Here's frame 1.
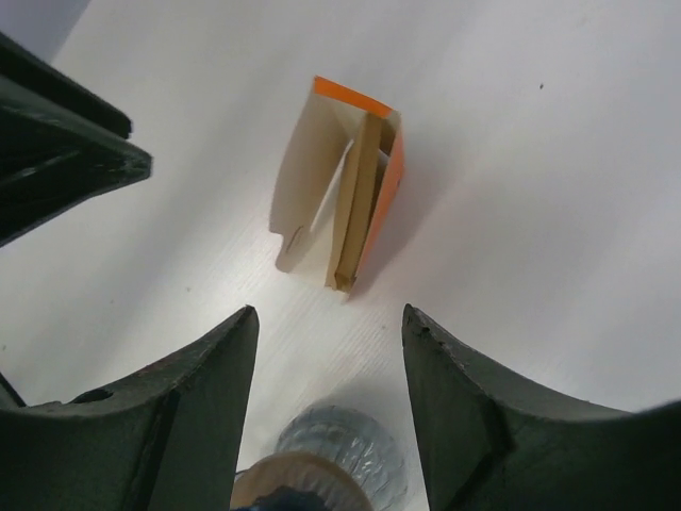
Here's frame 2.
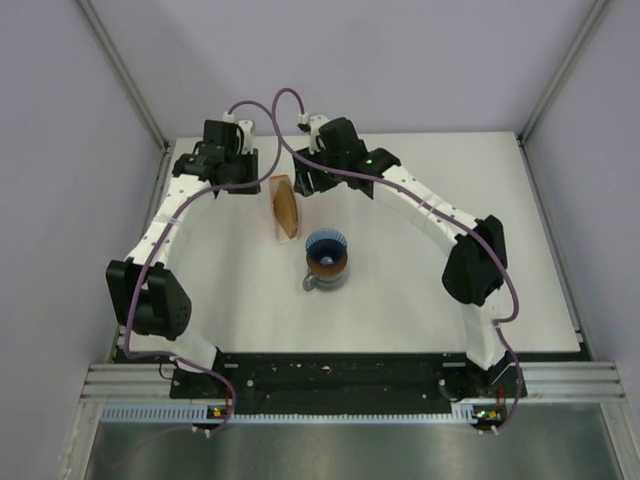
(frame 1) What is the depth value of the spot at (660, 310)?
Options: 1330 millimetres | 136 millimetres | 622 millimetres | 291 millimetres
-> 291 millimetres
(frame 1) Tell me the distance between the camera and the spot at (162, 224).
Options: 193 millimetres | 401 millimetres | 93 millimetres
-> 401 millimetres
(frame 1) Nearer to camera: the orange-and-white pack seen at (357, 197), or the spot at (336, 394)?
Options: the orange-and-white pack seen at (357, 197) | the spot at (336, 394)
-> the orange-and-white pack seen at (357, 197)
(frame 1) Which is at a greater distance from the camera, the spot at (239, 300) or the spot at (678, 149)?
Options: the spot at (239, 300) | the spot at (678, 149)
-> the spot at (239, 300)
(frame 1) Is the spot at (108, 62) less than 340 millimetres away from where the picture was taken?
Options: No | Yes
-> No
